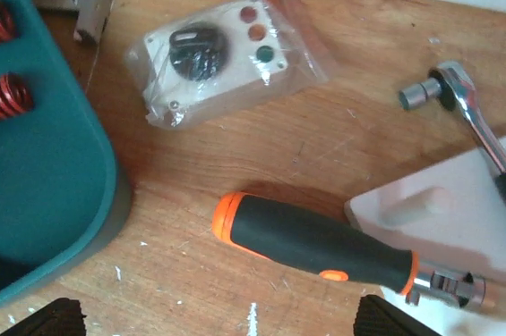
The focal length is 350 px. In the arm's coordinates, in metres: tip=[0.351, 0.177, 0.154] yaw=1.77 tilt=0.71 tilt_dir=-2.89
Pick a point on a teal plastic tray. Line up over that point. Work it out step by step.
Teal plastic tray: at (49, 203)
Going straight down, the gripper lands at: (231, 292)
Error right in the image ≈ -0.130 m
Error up in the image ≈ 0.061 m
Image right, in the arm's axes = (cos(yaw), sin(yaw)) = (cos(1.77), sin(1.77)) = (-0.198, 0.980)
Image up, in the arm's axes = (-sin(yaw), cos(yaw)) = (-0.980, -0.198)
Move = error right × image right + error up × image up = -0.130 × (-0.198, 0.980) + 0.061 × (-0.980, -0.198) = (-0.034, -0.139) m
New position = tip + move = (0.351, 0.177) + (-0.034, -0.139) = (0.317, 0.038) m
Length of the move = √((-0.034)² + (-0.139)²) = 0.143 m
Lined up to begin with (within 0.02 m)? 0.143 ≥ 0.02, so no
